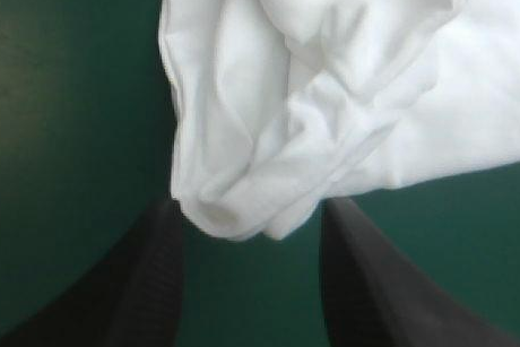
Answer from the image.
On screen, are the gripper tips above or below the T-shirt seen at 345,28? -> Below.
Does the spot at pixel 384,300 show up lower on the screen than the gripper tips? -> Yes.
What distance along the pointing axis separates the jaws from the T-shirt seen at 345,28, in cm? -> 5.7 cm.
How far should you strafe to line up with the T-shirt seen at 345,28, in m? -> Right 0.027 m.
